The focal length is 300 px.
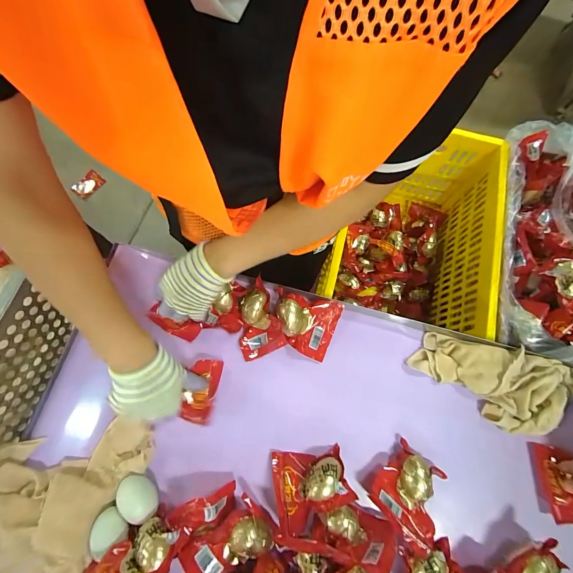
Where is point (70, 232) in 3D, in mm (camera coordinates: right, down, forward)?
(-209, -53, 291)

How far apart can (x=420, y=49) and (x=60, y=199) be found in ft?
1.021

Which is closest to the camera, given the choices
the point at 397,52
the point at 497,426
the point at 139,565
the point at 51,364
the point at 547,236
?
the point at 397,52

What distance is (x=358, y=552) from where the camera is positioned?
1.218 ft

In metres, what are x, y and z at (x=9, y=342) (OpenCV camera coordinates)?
(-0.390, 0.078, 0.423)

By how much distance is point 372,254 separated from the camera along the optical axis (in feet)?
2.423

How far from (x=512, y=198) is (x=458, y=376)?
0.381m

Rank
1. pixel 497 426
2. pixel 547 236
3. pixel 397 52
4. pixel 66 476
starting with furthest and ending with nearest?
pixel 547 236, pixel 497 426, pixel 66 476, pixel 397 52

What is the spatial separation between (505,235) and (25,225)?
72.6cm

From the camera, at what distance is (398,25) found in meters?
0.150

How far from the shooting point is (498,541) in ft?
1.402

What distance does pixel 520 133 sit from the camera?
0.628m

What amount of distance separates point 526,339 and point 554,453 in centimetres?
17.0

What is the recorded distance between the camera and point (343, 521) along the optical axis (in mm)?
389

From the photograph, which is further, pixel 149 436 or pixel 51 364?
pixel 51 364

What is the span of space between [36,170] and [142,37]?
188 millimetres

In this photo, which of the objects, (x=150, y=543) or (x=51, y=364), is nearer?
(x=150, y=543)

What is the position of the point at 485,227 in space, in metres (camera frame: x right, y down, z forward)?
(0.409, -0.122, 0.620)

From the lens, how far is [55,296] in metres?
0.293

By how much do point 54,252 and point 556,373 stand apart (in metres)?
0.665

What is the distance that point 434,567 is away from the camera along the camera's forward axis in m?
0.383

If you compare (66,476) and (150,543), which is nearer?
(150,543)

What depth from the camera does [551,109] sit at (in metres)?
1.594
